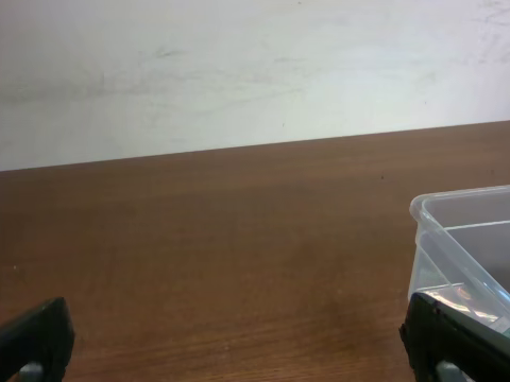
Q1. How far forward, along the gripper's axis, is the container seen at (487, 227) from the tips of the jaws in centimeters? Tell me briefly.
A1. 17.0 cm along the approach axis.

Q2. How far sideways must you move the gripper to be aligned with the container in centimeters? Tell me briefly.
A2. 20.4 cm to the right, more or less.

